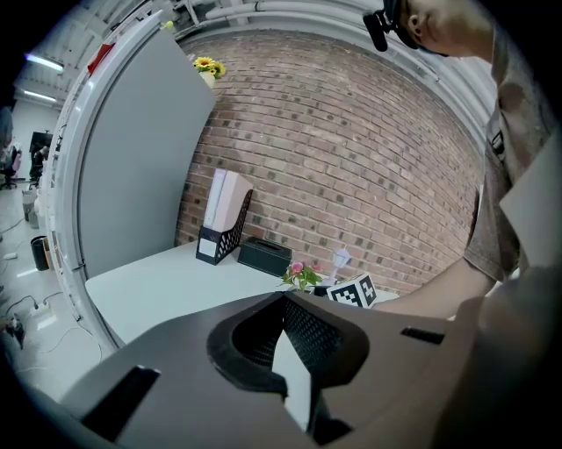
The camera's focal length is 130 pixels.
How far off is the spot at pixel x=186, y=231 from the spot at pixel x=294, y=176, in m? About 0.714 m.
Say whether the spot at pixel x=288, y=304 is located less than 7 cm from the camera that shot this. no
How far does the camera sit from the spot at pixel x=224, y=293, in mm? Around 340 mm.
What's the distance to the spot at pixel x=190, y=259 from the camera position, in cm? I'd say 42.2 cm.
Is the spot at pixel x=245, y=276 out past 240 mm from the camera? yes
